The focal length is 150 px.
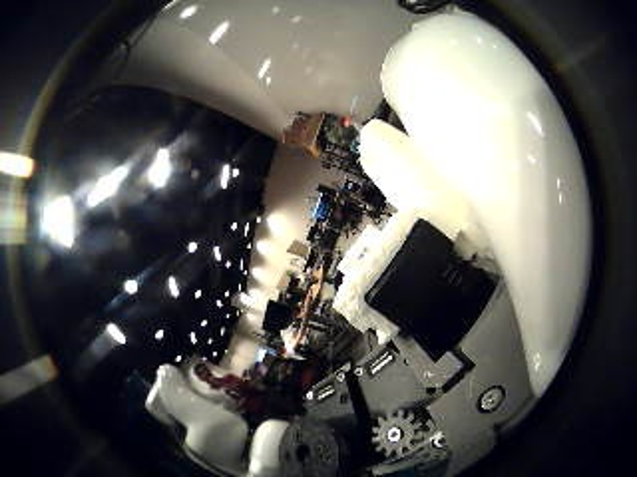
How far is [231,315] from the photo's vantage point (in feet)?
20.284

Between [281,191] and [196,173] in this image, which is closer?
[196,173]

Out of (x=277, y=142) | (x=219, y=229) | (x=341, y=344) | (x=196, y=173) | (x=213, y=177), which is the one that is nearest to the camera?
(x=341, y=344)

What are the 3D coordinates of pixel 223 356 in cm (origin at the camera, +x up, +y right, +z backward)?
(-648.6, -496.5, -571.7)

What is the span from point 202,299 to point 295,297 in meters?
4.256

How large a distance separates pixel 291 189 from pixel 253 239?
2.748 meters

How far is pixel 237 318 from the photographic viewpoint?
6528mm

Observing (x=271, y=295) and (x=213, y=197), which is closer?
(x=213, y=197)

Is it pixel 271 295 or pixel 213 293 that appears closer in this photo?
pixel 213 293

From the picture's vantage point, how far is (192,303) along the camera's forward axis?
3.627 meters

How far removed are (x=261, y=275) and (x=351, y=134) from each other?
6.678 m

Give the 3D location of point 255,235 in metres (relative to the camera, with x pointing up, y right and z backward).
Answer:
(-0.018, -2.687, -6.317)

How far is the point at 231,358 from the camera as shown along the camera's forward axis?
5681mm

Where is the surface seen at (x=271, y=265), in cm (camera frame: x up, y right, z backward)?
(-132.0, -198.7, -635.6)

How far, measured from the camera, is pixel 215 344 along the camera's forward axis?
510.8cm

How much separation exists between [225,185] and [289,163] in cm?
283.2

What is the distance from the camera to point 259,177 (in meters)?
5.406

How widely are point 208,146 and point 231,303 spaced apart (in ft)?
21.481

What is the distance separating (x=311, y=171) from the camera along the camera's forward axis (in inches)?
212.36

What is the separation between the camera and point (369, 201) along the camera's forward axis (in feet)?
9.240

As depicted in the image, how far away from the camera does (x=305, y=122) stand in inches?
66.00

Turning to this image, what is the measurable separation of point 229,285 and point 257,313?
6.533 ft

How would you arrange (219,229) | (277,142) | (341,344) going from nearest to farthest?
(341,344), (219,229), (277,142)
